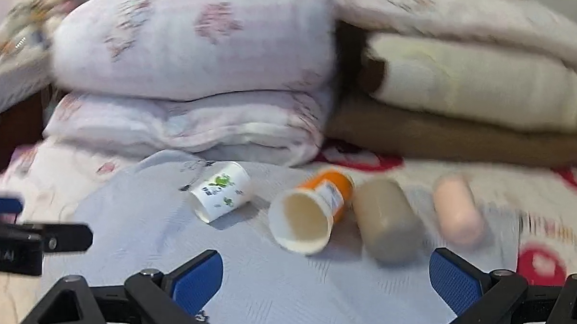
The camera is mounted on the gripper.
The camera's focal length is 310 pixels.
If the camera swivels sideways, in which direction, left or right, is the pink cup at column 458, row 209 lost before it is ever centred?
left

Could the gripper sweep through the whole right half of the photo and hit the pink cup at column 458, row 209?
yes

